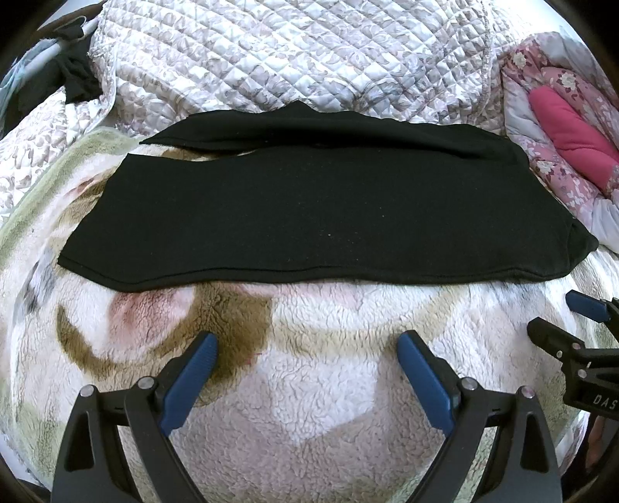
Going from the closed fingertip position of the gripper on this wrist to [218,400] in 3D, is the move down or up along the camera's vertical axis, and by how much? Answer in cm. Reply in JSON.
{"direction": "down", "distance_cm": 2.6}

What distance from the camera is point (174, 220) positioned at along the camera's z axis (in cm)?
16.2

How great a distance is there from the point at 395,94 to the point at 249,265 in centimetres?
41.0

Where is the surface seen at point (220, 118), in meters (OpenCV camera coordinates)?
(-0.100, -0.172, 0.227)

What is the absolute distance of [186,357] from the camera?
83 millimetres

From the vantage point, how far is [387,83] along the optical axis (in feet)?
1.000

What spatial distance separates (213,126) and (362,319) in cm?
25.6

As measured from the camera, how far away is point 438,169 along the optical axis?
0.656 ft

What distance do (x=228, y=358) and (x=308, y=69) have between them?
0.420 metres

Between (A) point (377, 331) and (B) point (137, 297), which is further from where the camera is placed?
(B) point (137, 297)

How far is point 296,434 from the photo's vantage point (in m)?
0.081

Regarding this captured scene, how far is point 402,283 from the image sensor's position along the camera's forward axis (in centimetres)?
12.5

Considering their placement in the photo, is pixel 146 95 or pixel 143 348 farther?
pixel 146 95

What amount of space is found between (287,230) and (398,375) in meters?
0.105

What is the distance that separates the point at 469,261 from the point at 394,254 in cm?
5.5

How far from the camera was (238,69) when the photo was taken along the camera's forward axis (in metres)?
0.282

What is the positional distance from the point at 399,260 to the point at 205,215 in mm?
137

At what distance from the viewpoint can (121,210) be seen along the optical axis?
0.161 meters

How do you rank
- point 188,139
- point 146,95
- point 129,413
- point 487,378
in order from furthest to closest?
point 146,95
point 188,139
point 487,378
point 129,413

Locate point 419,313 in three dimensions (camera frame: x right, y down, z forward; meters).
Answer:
(0.062, 0.026, 0.116)

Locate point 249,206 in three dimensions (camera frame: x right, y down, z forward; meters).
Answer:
(-0.041, -0.043, 0.167)

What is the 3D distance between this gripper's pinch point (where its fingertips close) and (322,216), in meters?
0.073

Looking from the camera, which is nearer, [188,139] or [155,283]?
[155,283]

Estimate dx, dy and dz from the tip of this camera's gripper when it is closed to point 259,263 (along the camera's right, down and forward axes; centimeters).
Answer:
(-2.6, -3.6, 0.2)

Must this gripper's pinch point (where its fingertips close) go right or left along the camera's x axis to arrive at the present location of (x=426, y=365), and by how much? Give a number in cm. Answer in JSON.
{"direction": "right", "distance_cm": 4.6}

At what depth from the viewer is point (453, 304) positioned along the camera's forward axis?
0.389 feet

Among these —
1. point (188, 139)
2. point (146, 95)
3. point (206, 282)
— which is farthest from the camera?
point (146, 95)
